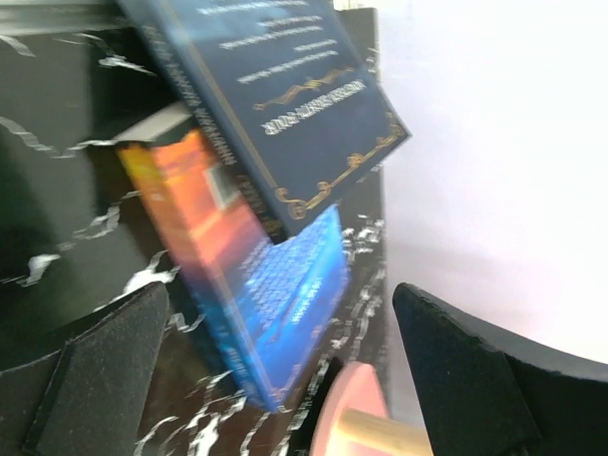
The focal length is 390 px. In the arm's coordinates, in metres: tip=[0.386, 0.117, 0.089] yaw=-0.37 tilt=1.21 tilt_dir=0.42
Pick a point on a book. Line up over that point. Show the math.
Book: pixel (272, 77)
Spot straight below the gripper: (133, 270)
Offset right in the image ≈ 0.049 m
Offset up in the image ≈ 0.096 m
Image right, in the arm's axes = (cos(yaw), sin(yaw)) = (cos(-0.37), sin(-0.37)) = (0.932, -0.362)
Image up, in the arm's axes = (-sin(yaw), cos(yaw)) = (0.362, 0.932)
Move = offset right × image right + offset up × image up = 0.049 × (0.932, -0.362) + 0.096 × (0.362, 0.932) = (0.080, 0.072) m
New position = tip + move = (0.386, 0.117) + (0.080, 0.072) = (0.466, 0.189) m
Distance to move = √(0.080² + 0.072²) = 0.108 m
Already lined up (within 0.02 m)? 0.108 ≥ 0.02, so no
